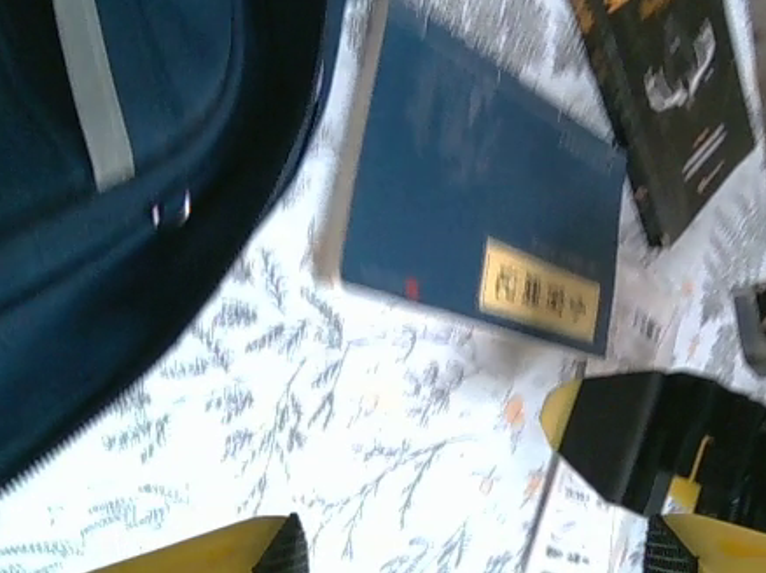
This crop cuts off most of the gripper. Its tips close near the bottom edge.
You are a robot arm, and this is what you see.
<question>Exercise: find the lateral displacement from the fingertips to the bag at pixel 74,140. Tell me briefly.</question>
<answer>82 millimeters left or so.</answer>
<question>Tell me how much farther the gripper must advance to line up with the bag at pixel 74,140. Tell me briefly.</question>
<answer>Around 69 millimeters forward.</answer>
